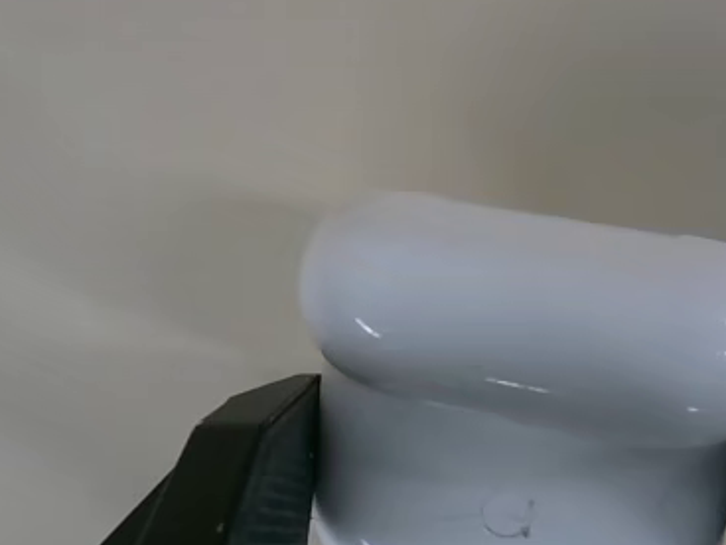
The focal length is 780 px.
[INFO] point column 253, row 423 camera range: 79 mm
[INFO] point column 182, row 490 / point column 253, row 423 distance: 11 mm
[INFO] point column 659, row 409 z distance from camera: 74 mm
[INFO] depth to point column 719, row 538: 83 mm
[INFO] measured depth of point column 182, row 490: 71 mm
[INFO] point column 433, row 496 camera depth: 86 mm
